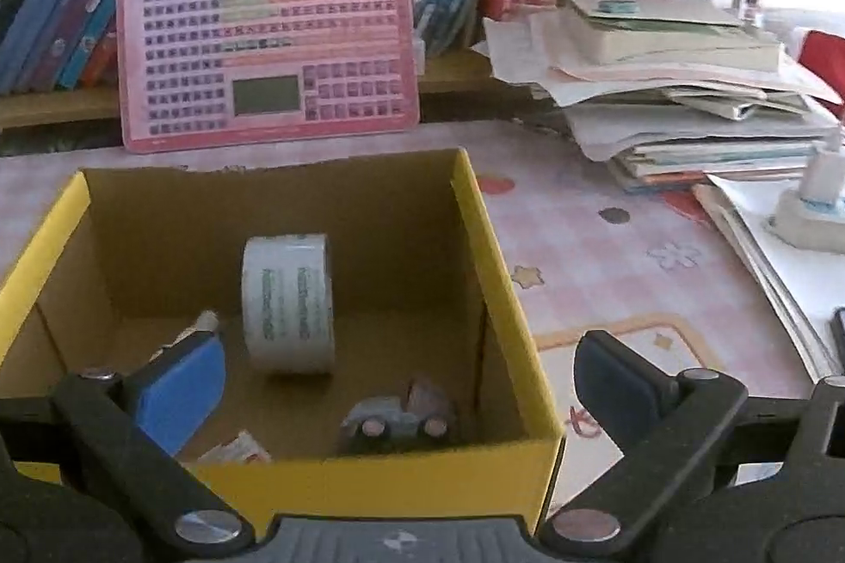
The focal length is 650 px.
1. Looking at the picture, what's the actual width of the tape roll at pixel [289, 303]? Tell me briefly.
I'd put it at 0.05 meters.
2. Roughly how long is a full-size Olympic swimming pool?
An Olympic swimming pool is 50 metres long.
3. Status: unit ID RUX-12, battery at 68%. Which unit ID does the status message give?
The unit ID is RUX-12.
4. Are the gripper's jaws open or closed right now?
They are open.
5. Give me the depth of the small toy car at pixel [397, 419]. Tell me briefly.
About 0.29 meters.
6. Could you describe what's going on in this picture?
A gripper is held over a table with a pink checked covering, facing an open container that is yellow outside and brown inside. In it are a white roll with printed writing, a little toy car and a couple of other small items. Behind it are a pink board with rows of small pictures, some books and an untidy stack of papers.
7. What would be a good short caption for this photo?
Gripper reaching toward a box of odds and ends
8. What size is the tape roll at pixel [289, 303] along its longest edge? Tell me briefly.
I make the tape roll at pixel [289, 303] about 0.08 meters.
